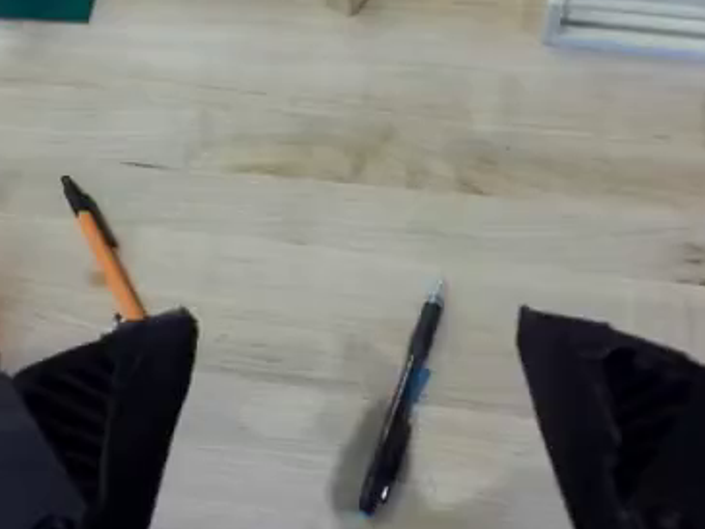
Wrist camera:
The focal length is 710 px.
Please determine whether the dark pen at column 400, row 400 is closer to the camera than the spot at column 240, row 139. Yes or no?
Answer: yes
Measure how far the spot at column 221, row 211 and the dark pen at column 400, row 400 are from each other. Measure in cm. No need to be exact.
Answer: approx 17 centimeters
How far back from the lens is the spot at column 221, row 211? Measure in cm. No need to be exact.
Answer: 47 centimeters or so.
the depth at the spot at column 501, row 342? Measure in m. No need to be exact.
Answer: 0.42 meters from the camera.
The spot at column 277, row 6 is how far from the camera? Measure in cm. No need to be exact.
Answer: 52 centimeters or so.
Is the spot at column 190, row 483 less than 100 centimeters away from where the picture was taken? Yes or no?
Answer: yes
